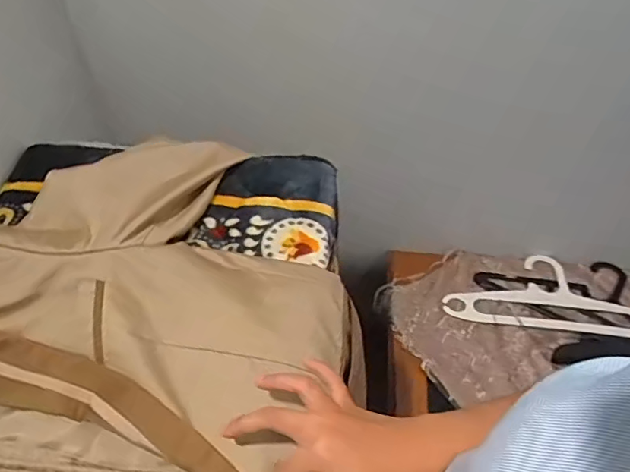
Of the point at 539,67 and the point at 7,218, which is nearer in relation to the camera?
the point at 539,67

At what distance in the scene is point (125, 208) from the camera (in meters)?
0.576

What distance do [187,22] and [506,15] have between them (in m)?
0.354

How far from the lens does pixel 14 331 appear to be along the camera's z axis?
0.490 meters

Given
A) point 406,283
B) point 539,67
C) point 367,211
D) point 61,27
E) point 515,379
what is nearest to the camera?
point 539,67

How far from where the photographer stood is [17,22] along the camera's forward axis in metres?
0.611

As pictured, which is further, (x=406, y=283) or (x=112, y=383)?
(x=406, y=283)

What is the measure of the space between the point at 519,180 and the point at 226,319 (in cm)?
44.3

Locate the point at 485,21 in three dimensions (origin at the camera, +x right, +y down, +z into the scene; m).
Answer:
(0.150, -0.189, 0.474)

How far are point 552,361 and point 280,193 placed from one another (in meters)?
0.667

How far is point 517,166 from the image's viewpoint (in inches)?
27.25

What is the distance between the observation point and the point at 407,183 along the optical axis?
76.1 centimetres

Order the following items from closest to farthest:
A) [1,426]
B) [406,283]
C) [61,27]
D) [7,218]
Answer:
[1,426] → [7,218] → [61,27] → [406,283]

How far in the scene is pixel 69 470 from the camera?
42.8 cm

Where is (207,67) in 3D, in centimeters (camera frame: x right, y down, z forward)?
(-14.0, -21.8, 67.7)

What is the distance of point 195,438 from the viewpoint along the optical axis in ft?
1.437

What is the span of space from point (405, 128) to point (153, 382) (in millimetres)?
425

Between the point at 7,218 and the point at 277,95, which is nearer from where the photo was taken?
the point at 7,218

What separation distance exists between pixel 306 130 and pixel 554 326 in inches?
25.16

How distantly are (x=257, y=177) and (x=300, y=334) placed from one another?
0.714 feet

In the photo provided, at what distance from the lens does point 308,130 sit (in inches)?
28.54

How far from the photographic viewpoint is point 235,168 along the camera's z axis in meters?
0.639

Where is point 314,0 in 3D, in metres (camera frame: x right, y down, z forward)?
(-0.001, -0.231, 0.517)
